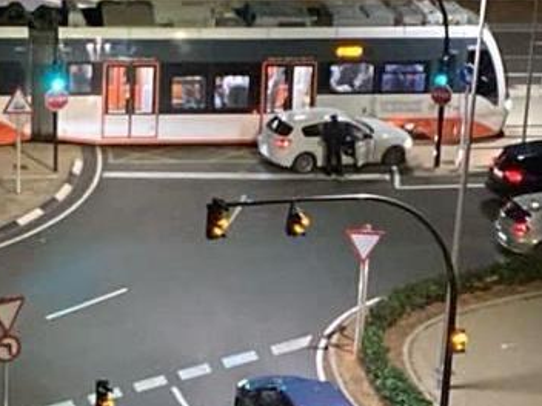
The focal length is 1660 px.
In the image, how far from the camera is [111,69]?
123 feet

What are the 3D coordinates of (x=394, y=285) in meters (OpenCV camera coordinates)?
(2.39, 1.59, 32.23)

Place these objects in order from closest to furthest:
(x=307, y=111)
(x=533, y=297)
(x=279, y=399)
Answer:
(x=279, y=399) → (x=533, y=297) → (x=307, y=111)

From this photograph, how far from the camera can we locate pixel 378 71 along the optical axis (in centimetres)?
3881

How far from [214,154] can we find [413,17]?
224 inches

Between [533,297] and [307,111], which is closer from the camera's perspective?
[533,297]

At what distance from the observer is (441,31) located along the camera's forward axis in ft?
127

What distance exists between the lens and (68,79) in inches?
1463

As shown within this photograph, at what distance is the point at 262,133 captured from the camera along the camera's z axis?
37748 mm

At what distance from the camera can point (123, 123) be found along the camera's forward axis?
37997 mm

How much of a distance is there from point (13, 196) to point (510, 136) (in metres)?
13.0

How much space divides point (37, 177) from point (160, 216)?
3252mm

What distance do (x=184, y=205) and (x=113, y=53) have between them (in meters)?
4.27

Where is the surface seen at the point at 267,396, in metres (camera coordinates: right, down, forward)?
(-0.06, 2.98, 25.77)

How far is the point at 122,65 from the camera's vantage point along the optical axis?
37.4m

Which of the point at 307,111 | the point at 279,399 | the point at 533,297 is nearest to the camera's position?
the point at 279,399

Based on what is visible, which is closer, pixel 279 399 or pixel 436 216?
pixel 279 399

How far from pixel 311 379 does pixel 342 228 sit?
7.64 metres

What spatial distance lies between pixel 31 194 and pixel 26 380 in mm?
8399

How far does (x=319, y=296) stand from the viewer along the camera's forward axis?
103ft

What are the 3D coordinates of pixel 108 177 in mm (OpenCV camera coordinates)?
(-3590, -559, 36507)

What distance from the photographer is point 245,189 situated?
36377mm
